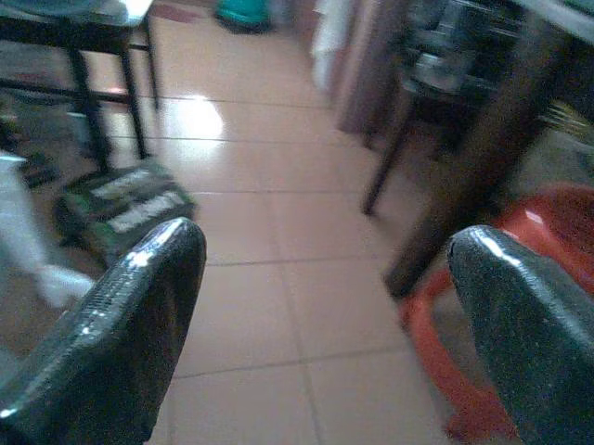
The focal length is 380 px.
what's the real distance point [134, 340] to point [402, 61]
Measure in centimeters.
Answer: Looks like 114.6 centimeters.
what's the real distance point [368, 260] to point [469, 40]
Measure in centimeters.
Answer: Looks like 60.3 centimeters.
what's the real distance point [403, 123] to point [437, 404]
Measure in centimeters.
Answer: Looks like 67.3 centimeters.
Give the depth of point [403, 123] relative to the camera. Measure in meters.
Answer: About 0.970 meters from the camera.
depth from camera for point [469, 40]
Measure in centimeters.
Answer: The camera is 89.4 centimeters from point [469, 40].
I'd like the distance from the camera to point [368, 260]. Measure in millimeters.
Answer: Its depth is about 1044 millimeters.
